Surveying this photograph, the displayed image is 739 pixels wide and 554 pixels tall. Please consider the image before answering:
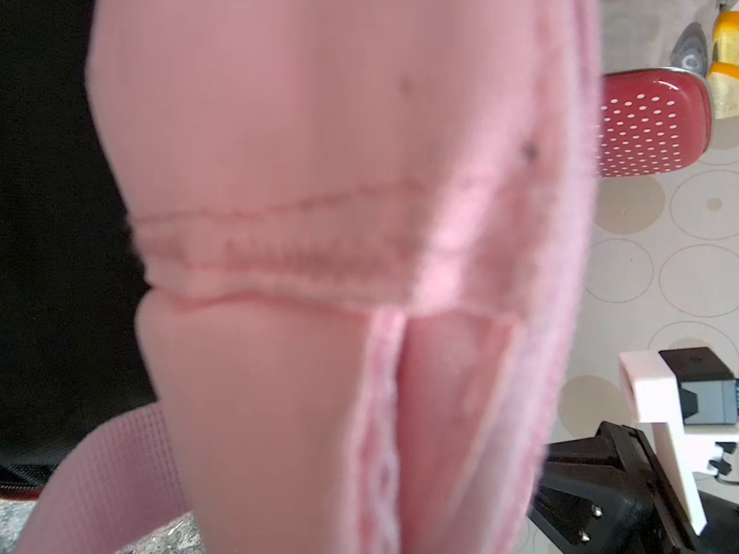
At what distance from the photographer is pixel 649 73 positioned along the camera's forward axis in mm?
461

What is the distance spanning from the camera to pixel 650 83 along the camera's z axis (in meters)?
0.463

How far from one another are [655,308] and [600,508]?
57.0cm

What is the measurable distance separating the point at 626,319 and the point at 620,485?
1.828ft

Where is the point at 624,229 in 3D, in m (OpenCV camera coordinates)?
(0.432, -0.079, 0.753)

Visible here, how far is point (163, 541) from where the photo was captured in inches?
9.67

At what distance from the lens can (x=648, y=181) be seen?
74.4cm

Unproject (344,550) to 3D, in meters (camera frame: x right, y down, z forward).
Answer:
(-0.004, 0.041, 0.068)

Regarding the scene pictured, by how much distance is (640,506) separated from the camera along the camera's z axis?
250 mm

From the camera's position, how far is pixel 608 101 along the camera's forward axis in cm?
49.6

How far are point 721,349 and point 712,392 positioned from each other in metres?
0.560

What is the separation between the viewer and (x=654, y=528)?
24.2cm

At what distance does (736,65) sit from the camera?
478 millimetres

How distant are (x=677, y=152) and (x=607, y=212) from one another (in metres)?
0.205

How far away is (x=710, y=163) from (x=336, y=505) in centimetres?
85.6

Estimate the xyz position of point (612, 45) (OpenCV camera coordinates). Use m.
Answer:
(0.271, -0.246, 0.484)

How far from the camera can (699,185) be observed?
27.87 inches
